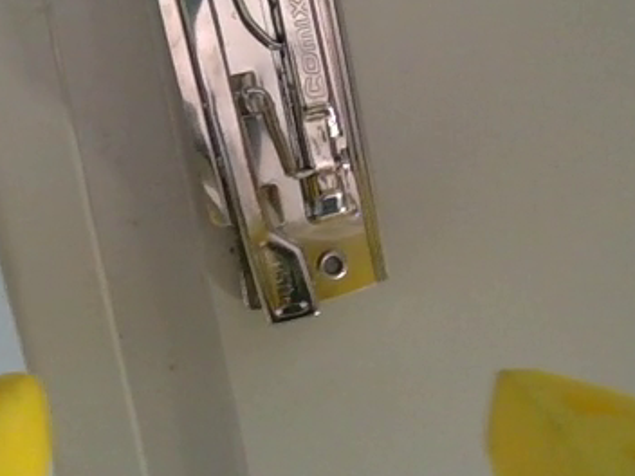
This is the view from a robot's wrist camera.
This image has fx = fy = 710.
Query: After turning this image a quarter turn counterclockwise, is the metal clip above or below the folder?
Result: Below.
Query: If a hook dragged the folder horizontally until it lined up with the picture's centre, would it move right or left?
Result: Left.
